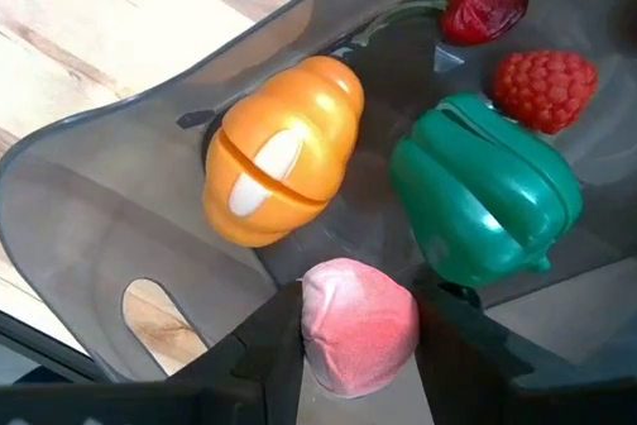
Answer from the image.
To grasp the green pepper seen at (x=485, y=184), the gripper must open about 51 mm.
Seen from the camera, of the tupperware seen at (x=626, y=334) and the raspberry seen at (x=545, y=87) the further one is the tupperware.
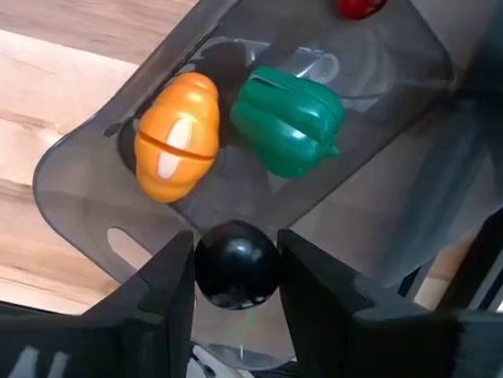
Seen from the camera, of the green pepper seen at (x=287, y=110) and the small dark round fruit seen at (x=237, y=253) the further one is the green pepper.
